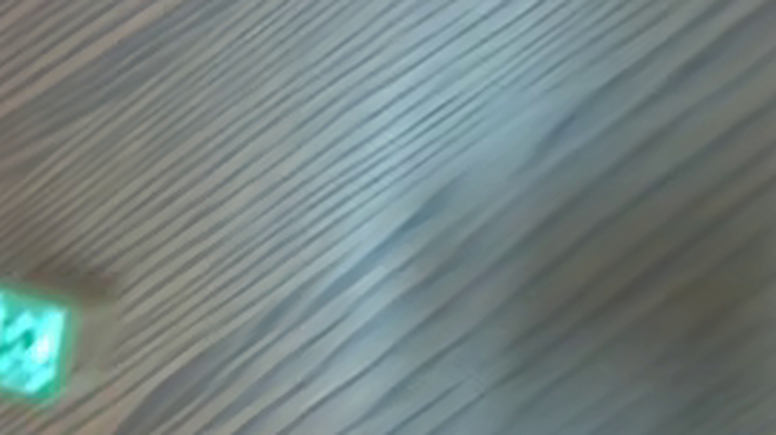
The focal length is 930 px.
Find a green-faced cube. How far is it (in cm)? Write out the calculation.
Position in the image: (35, 319)
Endpoints: (24, 397), (40, 284)
Size in pixels = √((40 − 24)² + (397 − 284)²) = 114 px
True size ≈ 3.4 cm
Depth = focal length × true size ÷ size in pixels = 930 × 3.4 ÷ 114 = 27.7 cm
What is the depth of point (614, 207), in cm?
27.9
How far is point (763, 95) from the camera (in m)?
0.270
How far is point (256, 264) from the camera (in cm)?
29.2
